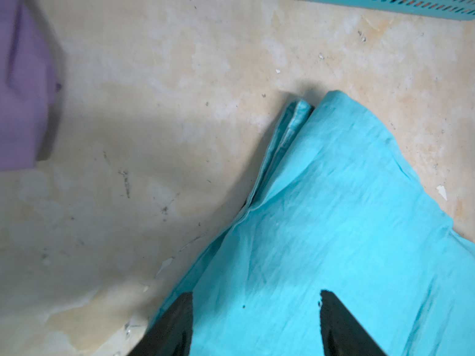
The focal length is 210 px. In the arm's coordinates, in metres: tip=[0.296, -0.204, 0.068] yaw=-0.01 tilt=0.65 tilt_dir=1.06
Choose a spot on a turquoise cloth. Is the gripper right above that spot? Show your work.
Turquoise cloth: pixel (340, 225)
Where the gripper would land: (242, 272)
Gap right in the picture: about 0.074 m
Gap up in the picture: about 0.026 m
Picture right, in the arm's axes = (cos(yaw), sin(yaw)) = (cos(-0.01), sin(-0.01)) = (1.000, -0.010)
Picture up, in the arm's axes = (-sin(yaw), cos(yaw)) = (0.010, 1.000)
Move = gap right * picture right + gap up * picture up = 0.074 * (1.000, -0.010) + 0.026 * (0.010, 1.000) = (0.074, 0.025) m
New position = tip + move = (0.296, -0.204) + (0.074, 0.025) = (0.370, -0.179) m
Distance to move = sqrt(0.074^2 + 0.025^2) = 0.078 m
Lined up (within 0.02 m)? 0.078 >= 0.02, so no
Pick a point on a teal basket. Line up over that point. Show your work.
Teal basket: pixel (449, 13)
Where the gripper would land: (242, 272)
Gap right in the picture: about 0.236 m
Gap up in the picture: about 0.240 m
Picture right, in the arm's axes = (cos(yaw), sin(yaw)) = (cos(-0.01), sin(-0.01)) = (1.000, -0.010)
Picture up, in the arm's axes = (-sin(yaw), cos(yaw)) = (0.010, 1.000)
Move = gap right * picture right + gap up * picture up = 0.236 * (1.000, -0.010) + 0.240 * (0.010, 1.000) = (0.238, 0.238) m
New position = tip + move = (0.296, -0.204) + (0.238, 0.238) = (0.534, 0.034) m
Distance to move = sqrt(0.238^2 + 0.238^2) = 0.337 m
Lined up already (within 0.02 m)? 0.337 >= 0.02, so no
